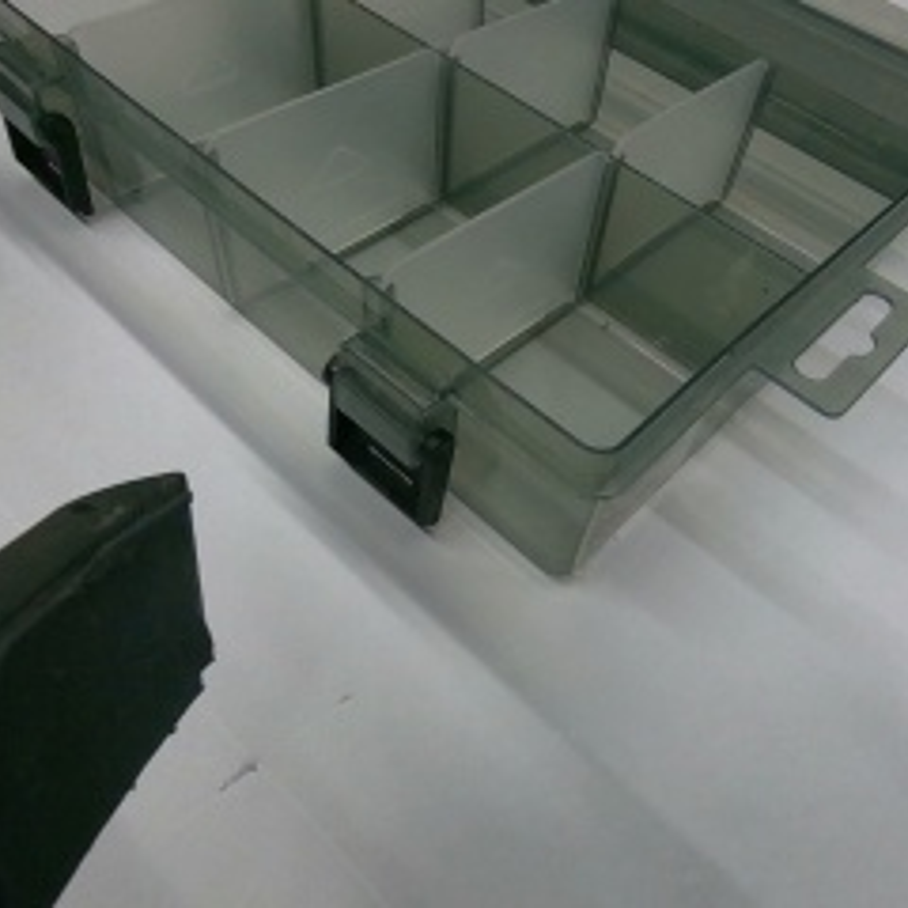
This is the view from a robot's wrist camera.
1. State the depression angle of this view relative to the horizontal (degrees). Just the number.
53
